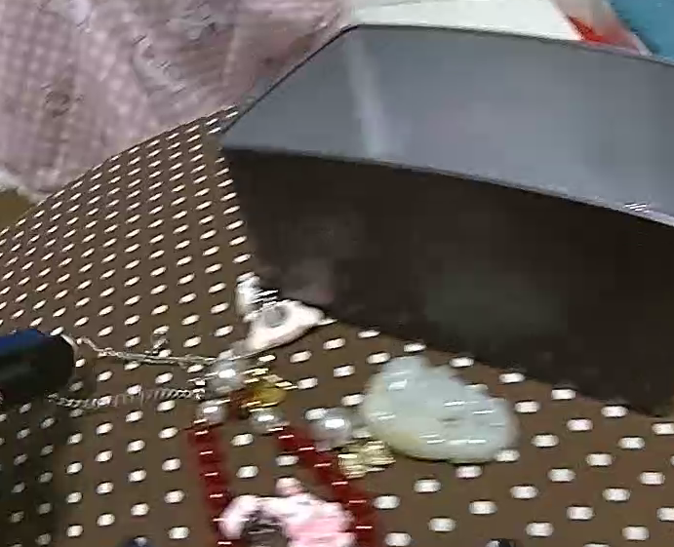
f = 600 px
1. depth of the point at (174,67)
79.0 centimeters
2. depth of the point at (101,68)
70.3 centimeters
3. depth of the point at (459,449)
15.4 centimeters
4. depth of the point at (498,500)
14.6 centimeters
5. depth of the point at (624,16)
111.8 centimeters
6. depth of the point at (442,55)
21.4 centimeters
